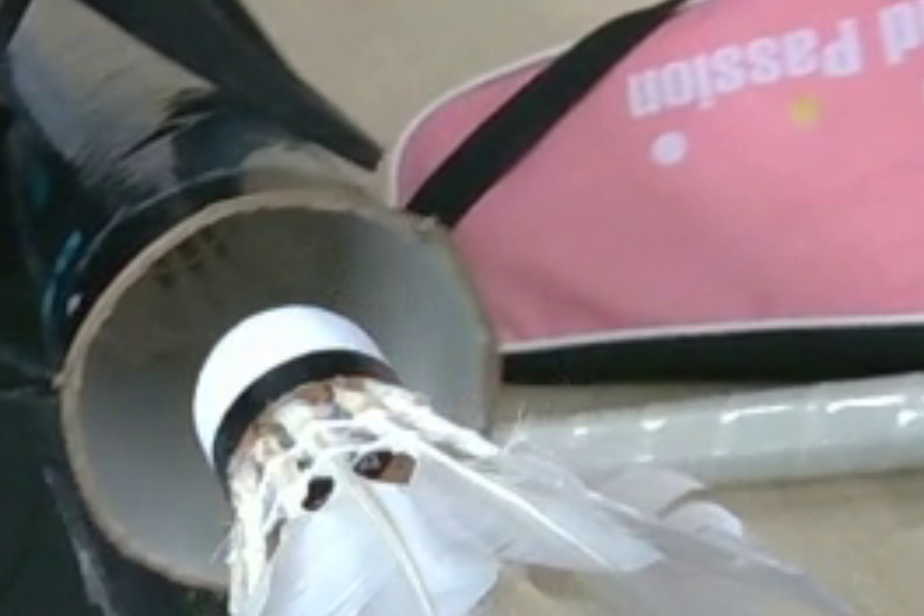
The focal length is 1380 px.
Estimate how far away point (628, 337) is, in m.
0.416
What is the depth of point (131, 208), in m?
0.223
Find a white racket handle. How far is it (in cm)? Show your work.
Position in the image: (904, 421)
Endpoints: (744, 395), (753, 482)
Span in pixels = √((753 - 744)² + (482 - 395)²) = 87 px
Physical span ≈ 2.5 cm
Depth = focal length × physical span / span in pixels = 1380 × 2.5 / 87 = 39.7 cm
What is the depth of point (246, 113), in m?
0.269
